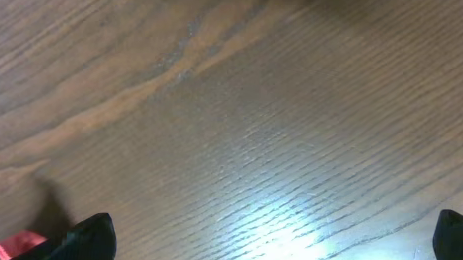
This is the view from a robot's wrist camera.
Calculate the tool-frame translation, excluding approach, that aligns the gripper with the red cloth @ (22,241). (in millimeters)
Left 205 mm / down 129 mm

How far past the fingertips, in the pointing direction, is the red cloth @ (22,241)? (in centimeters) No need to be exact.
Roughly 12 cm

